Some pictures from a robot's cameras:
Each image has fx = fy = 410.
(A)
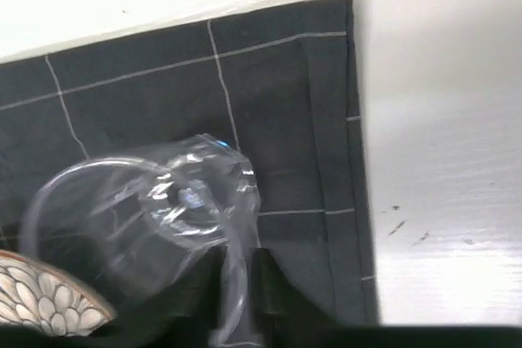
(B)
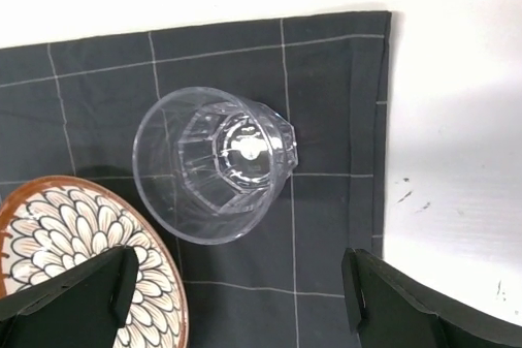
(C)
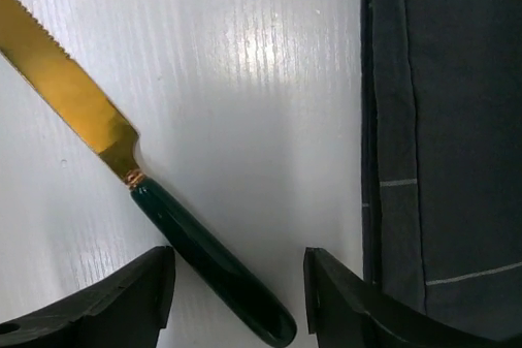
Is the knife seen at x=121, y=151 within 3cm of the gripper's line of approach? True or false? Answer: false
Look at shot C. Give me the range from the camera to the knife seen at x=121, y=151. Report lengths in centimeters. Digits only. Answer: 14.0
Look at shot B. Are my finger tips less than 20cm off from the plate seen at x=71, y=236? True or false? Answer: false
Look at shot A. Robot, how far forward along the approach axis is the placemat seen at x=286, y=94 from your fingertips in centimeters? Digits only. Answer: 8.8
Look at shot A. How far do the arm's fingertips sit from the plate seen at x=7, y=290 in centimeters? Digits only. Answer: 23.8
